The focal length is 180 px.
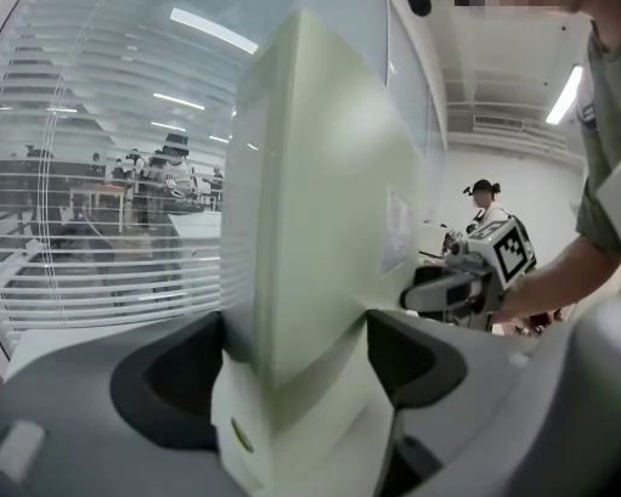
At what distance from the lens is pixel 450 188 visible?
7.720 feet

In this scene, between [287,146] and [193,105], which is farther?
[193,105]

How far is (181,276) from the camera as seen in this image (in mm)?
286

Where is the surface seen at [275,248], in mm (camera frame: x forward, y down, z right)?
(62, 0, -12)

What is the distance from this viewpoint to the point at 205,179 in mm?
272

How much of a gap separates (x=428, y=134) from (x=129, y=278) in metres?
1.812

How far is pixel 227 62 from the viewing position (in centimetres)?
20.9

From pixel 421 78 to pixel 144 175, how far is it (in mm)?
1618

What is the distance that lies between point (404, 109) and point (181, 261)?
1.149 m

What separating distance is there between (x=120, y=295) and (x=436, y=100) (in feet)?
7.586

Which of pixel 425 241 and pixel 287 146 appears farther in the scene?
pixel 425 241

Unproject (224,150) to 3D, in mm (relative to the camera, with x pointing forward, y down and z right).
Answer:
(276, -175, -152)

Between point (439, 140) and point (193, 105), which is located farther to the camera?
point (439, 140)

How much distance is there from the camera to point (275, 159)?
5.8cm

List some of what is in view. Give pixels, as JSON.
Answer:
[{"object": "box", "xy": [312, 221]}]

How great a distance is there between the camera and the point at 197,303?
0.312 metres

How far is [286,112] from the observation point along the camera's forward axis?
0.055 meters

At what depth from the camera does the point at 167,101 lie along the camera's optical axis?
174 millimetres
